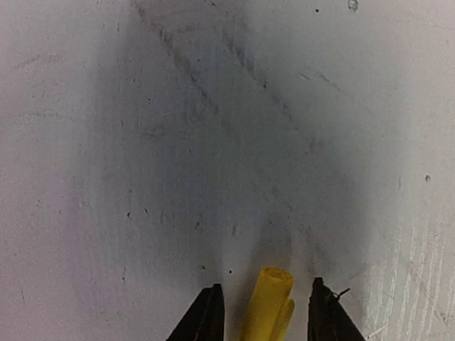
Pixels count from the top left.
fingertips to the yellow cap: 0.3 centimetres
